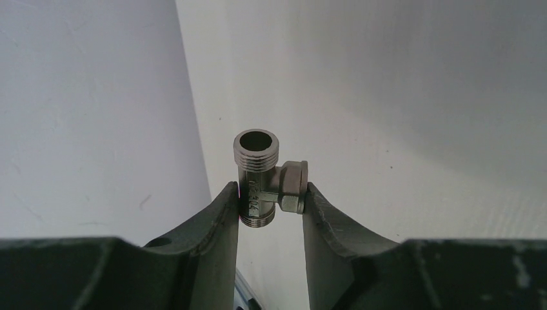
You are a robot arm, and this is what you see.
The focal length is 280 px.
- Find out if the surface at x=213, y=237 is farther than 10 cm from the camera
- No.
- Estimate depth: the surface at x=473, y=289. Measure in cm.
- 3.0 cm.
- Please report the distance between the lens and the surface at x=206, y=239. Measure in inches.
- 3.0 in.
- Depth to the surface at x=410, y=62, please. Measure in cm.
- 13.2 cm.
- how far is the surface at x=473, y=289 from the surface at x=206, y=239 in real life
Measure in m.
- 0.062 m.
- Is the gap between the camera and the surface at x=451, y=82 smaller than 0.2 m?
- Yes.
